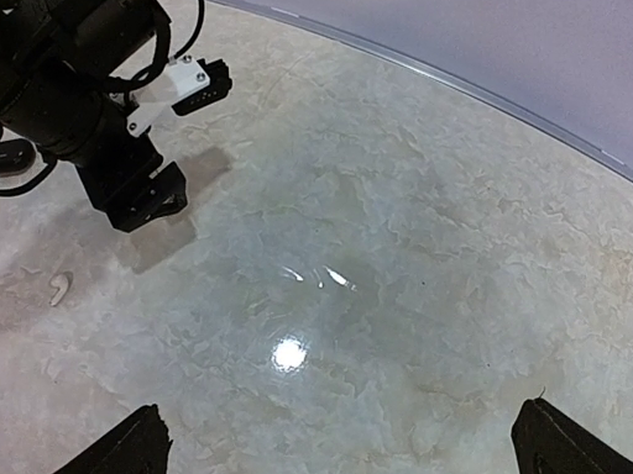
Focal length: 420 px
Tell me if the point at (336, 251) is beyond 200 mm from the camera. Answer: Yes.
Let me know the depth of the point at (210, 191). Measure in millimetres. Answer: The point at (210, 191) has a depth from the camera of 406 mm.
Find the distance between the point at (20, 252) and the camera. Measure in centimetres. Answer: In this image, the depth of the point at (20, 252) is roughly 36 cm.
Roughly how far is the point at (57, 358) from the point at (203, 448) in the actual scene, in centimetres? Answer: In the real scene, the point at (57, 358) and the point at (203, 448) are separated by 15 cm, point to point.
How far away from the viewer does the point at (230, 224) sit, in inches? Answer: Looking through the camera, the point at (230, 224) is about 15 in away.
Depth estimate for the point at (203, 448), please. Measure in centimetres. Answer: The point at (203, 448) has a depth from the camera of 31 cm.
